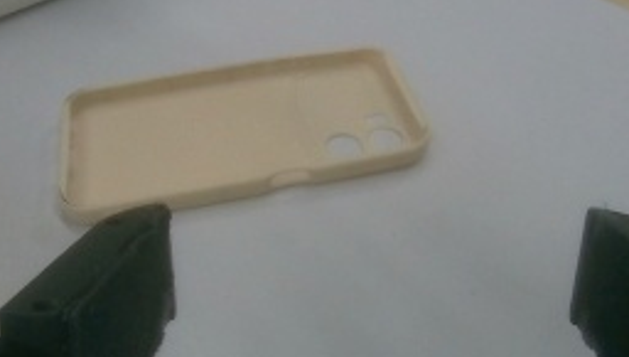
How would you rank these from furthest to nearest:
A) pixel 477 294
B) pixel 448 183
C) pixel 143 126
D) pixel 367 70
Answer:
pixel 367 70, pixel 143 126, pixel 448 183, pixel 477 294

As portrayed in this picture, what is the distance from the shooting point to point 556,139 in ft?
0.859

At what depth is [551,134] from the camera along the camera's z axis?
0.264 m

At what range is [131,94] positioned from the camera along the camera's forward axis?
0.910 ft

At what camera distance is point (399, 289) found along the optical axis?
209 millimetres

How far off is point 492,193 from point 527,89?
0.078 m

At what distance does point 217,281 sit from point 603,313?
0.152 m

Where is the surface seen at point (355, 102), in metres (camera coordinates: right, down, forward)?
(0.021, -0.039, 0.278)

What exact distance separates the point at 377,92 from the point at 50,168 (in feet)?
0.539

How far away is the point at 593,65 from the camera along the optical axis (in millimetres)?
300

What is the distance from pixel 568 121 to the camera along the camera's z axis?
26.9 cm

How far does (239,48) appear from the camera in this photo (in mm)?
309

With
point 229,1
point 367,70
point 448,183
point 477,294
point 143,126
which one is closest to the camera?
point 477,294

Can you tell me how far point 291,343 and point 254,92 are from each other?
0.139m

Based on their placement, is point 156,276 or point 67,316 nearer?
point 67,316

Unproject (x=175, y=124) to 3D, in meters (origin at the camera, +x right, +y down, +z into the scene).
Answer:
(-0.069, -0.027, 0.267)

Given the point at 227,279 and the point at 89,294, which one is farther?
the point at 227,279

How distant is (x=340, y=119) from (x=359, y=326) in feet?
0.361

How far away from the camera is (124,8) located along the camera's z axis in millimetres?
333

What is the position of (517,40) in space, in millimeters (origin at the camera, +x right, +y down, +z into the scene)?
(120, -81, 315)

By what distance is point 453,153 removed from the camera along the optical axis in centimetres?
25.5

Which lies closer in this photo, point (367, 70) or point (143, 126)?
point (143, 126)

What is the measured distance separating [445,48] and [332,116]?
3.52 inches
